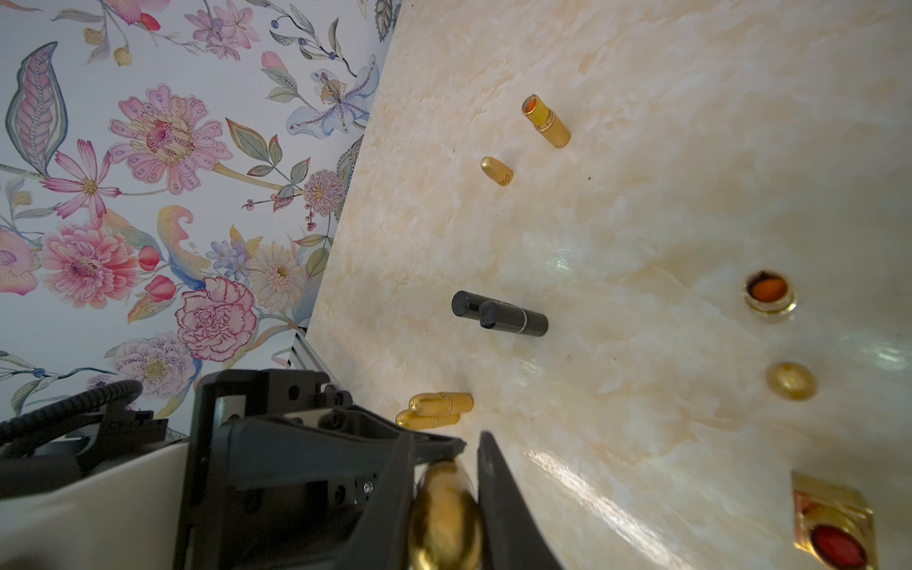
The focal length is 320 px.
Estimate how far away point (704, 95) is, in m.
0.230
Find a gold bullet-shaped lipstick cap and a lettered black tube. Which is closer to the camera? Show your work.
Gold bullet-shaped lipstick cap: pixel (495, 169), depth ≈ 33.0 cm
Lettered black tube: pixel (508, 317), depth ≈ 24.4 cm
Depths: 24.4 < 33.0
Closer: lettered black tube
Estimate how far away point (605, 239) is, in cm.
26.0
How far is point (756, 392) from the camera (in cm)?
18.2
